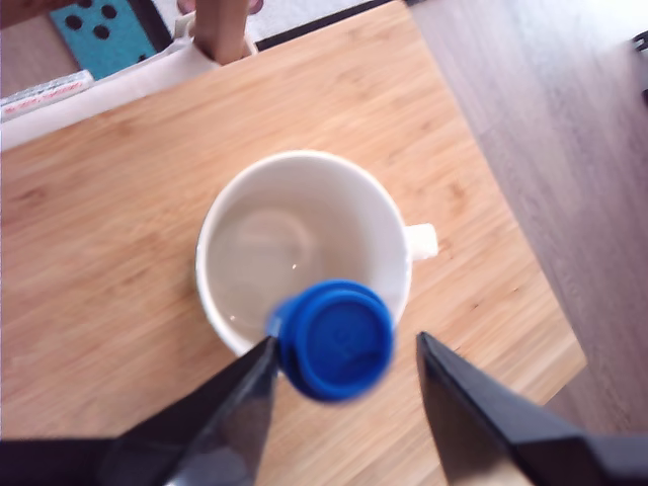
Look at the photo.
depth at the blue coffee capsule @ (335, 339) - 115 millimeters.
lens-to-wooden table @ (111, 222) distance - 212 millimeters.
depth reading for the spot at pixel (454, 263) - 278 millimeters.
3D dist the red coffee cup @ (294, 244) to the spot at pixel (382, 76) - No red coffee cup visible.
